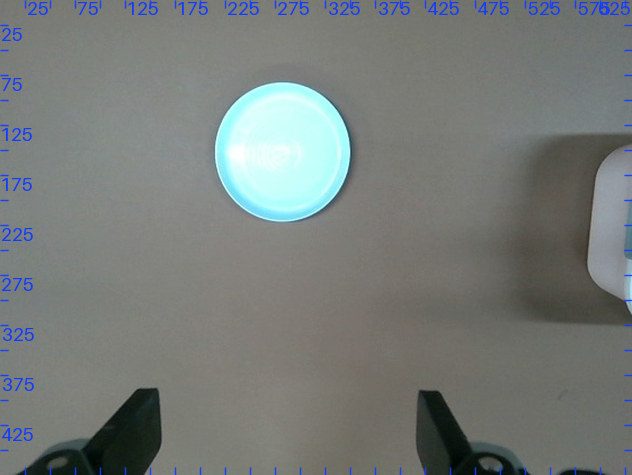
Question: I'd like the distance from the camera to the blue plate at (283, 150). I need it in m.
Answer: 0.606 m

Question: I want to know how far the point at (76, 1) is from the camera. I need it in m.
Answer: 0.612 m

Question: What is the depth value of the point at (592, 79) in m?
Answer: 0.570 m

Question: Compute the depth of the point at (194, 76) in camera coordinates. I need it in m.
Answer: 0.611 m

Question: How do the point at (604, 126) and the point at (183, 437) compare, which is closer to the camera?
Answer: the point at (604, 126)

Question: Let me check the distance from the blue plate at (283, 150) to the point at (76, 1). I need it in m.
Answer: 0.357 m

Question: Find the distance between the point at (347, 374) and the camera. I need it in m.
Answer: 0.641 m

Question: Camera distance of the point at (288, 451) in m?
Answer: 0.662 m

